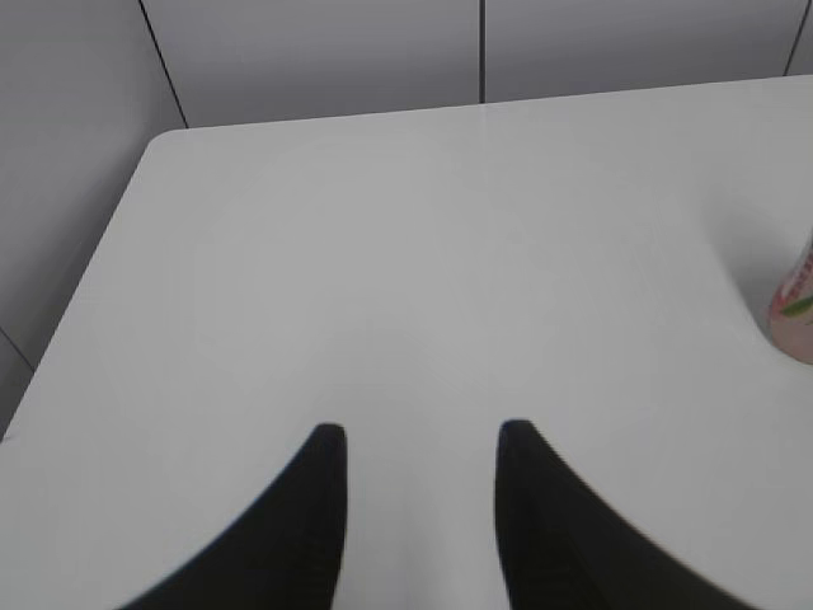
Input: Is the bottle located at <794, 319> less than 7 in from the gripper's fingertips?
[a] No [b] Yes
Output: a
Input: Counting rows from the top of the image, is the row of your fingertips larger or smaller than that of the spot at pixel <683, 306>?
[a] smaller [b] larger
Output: b
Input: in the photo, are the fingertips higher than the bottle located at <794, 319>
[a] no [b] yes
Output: a
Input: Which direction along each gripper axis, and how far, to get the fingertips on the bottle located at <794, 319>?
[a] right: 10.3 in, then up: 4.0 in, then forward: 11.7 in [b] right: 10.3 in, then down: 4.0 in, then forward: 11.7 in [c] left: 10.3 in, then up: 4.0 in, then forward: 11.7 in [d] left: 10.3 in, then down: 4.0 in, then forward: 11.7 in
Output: b
